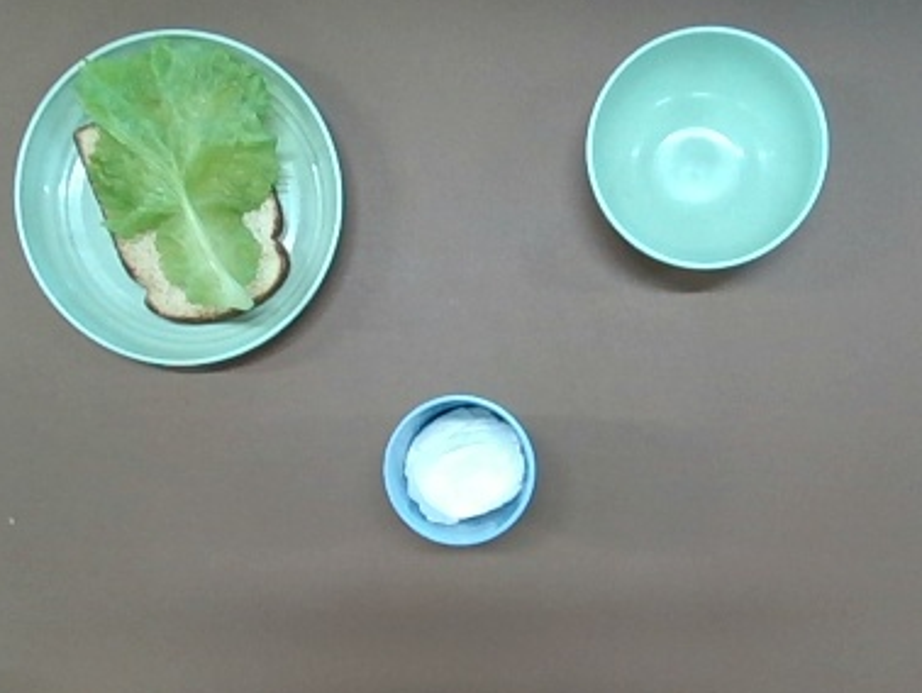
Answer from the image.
Could a parallel gripper set to 30 centimeters close around the pale green bowl at pixel (706, 142)? Reply YES or NO.
YES

Quick one: depth of the pale green bowl at pixel (706, 142)? Use a full sentence.
The depth at the pale green bowl at pixel (706, 142) is 56.7 centimeters.

How far is the pale green bowl at pixel (706, 142) to the green plate at pixel (67, 245)? Use a full sentence.
The estimated distance from the green plate at pixel (67, 245) to the pale green bowl at pixel (706, 142) is 39.5 centimeters.

